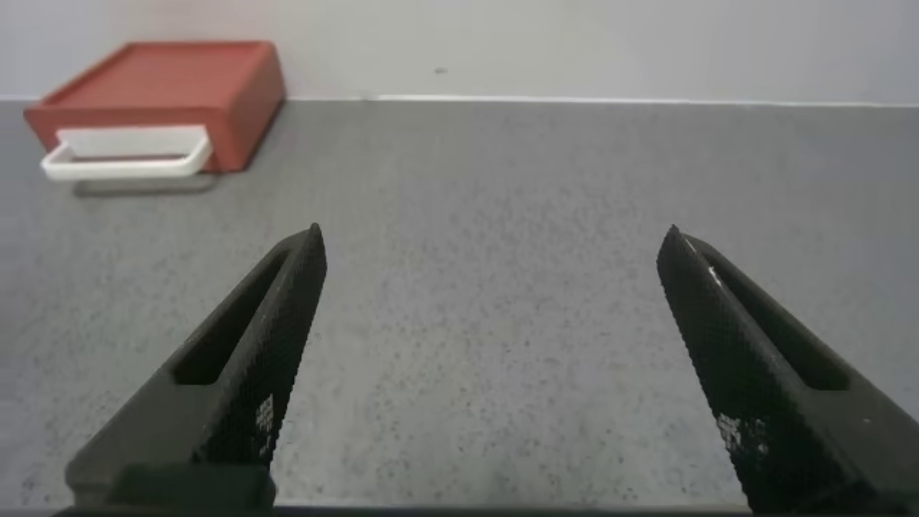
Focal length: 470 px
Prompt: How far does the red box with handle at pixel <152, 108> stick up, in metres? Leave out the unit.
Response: 0.081

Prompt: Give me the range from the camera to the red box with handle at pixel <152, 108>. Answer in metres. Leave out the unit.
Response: 0.462

